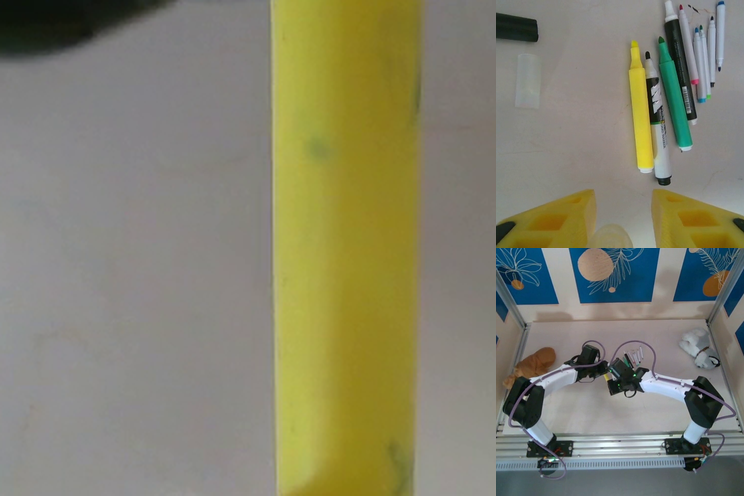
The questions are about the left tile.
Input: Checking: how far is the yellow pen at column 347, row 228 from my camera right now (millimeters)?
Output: Roughly 77mm.
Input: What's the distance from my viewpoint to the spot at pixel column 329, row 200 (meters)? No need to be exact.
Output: It's about 0.08m away.
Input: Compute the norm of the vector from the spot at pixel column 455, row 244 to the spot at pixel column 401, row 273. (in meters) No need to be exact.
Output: 0.09m or so.
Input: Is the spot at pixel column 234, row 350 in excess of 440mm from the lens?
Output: no
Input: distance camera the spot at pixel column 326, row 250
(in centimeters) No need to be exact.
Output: Approximately 8cm.
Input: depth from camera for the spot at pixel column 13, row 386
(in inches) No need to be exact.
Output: 8in or so.
